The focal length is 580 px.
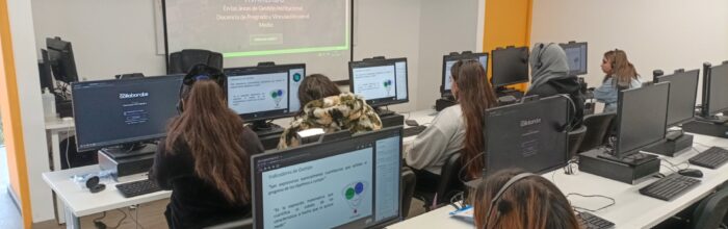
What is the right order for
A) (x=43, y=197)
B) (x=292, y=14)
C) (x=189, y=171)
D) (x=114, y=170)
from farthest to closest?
1. (x=292, y=14)
2. (x=43, y=197)
3. (x=114, y=170)
4. (x=189, y=171)

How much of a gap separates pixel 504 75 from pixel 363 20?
6.05 ft

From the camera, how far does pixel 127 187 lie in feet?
8.50

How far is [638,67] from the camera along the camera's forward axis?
6.26 metres

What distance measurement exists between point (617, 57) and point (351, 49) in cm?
272

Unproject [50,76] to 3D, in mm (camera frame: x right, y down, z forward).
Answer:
(-2147, -260, 3961)

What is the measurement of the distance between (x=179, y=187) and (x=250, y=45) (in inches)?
138

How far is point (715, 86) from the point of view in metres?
3.54

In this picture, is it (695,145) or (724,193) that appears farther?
(695,145)

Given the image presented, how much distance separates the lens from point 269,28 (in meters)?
5.64

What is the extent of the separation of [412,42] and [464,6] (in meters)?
0.85

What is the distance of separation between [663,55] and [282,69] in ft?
14.6

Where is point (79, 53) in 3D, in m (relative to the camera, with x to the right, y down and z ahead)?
(-2.26, -0.48, 4.59)

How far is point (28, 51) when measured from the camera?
3.65 metres

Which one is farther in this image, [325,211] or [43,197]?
[43,197]

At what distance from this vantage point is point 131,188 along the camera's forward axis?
2.58m

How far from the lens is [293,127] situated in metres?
2.45

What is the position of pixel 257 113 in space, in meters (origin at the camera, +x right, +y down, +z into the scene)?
(-0.64, 0.00, 3.49)

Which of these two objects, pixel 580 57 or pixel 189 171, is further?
pixel 580 57

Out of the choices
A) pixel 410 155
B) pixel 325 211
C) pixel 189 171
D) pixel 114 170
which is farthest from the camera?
pixel 410 155

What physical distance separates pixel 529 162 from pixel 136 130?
1.85m

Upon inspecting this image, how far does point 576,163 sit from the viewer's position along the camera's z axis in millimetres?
2998

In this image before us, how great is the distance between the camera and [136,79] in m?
2.76
